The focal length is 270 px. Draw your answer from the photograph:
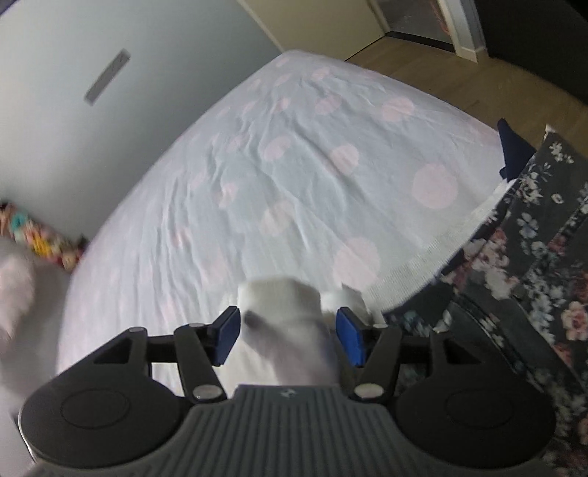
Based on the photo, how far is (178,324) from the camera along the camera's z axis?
433 millimetres

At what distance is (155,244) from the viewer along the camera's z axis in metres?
0.602

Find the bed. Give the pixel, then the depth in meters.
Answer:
(294,165), 0.495 meters

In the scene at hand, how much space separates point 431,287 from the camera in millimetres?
174

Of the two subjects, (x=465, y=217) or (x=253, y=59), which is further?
(x=253, y=59)

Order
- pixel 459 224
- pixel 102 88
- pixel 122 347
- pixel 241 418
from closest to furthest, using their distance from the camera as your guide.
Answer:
1. pixel 241 418
2. pixel 122 347
3. pixel 459 224
4. pixel 102 88

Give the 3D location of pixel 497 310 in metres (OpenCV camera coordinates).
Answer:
(0.129, 0.039, 0.131)

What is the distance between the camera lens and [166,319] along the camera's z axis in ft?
1.491

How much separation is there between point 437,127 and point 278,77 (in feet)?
2.115

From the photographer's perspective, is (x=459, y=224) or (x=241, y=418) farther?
(x=459, y=224)

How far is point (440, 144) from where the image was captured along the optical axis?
36.4cm

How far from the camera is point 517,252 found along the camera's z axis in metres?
0.137

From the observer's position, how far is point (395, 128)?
426mm

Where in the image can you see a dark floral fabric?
[533, 257]

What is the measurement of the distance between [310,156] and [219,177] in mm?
235

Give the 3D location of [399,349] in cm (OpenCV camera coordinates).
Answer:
(3.5, 3.2, 7.8)

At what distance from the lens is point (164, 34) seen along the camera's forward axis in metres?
1.152

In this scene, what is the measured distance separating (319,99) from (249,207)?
33.8cm

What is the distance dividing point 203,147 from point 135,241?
1.122 ft
